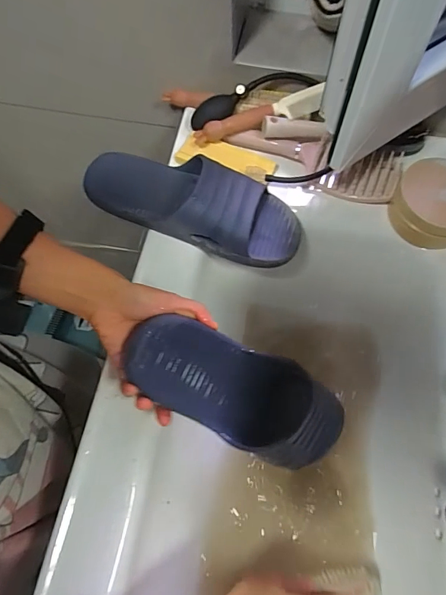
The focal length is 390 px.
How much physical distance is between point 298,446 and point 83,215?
2.000 ft

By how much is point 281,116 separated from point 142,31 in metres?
0.246

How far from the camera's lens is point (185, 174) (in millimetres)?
511

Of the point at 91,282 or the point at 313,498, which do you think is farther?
the point at 313,498

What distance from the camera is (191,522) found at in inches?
18.16

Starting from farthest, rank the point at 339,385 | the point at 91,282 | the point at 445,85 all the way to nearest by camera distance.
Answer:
1. the point at 339,385
2. the point at 445,85
3. the point at 91,282

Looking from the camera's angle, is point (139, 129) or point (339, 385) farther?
point (139, 129)

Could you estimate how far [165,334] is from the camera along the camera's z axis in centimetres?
37.1

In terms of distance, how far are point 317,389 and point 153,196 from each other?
309mm

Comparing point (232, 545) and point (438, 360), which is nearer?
point (232, 545)

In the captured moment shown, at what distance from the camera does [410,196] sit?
1.522 feet

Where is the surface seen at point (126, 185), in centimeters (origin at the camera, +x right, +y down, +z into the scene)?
(-12.3, -14.4, 50.1)

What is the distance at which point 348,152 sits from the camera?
0.427 meters

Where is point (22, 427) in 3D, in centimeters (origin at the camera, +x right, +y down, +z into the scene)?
(-21.6, 14.1, 43.1)

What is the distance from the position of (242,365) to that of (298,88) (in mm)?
397

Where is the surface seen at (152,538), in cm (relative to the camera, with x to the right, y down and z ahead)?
(-7.5, 26.0, 42.4)

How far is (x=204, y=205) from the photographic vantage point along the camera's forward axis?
43.7cm

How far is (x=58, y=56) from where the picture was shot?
608 millimetres

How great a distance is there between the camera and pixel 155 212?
1.608 feet

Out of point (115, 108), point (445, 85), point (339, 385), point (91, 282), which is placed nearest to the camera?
point (91, 282)

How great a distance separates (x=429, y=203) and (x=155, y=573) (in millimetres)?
515

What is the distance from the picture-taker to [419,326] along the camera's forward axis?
56.5 cm

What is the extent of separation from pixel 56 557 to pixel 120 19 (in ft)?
2.155
